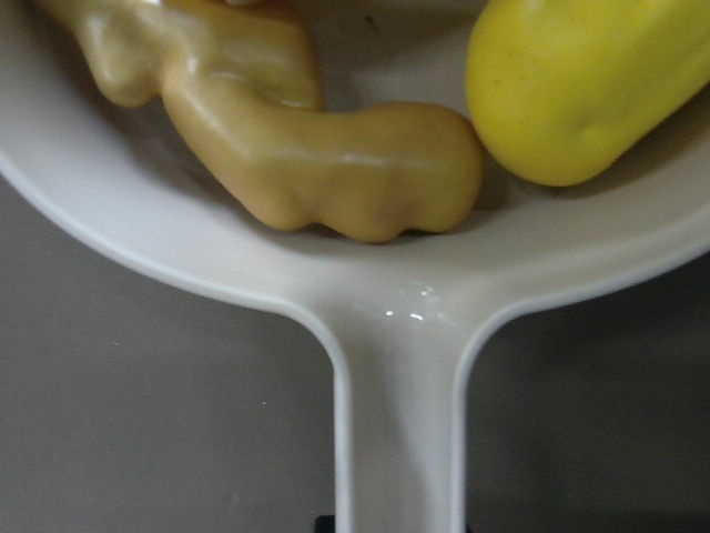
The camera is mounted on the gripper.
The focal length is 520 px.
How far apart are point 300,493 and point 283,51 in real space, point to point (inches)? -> It's about 5.9 in.
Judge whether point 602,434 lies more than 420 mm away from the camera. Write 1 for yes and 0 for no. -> 0
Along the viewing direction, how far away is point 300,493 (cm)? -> Somewhere near 19.1 cm.
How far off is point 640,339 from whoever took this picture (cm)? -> It's about 17.4 cm away.
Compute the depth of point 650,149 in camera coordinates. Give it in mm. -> The depth is 144 mm.
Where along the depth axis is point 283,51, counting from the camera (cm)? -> Approximately 13.3 cm.
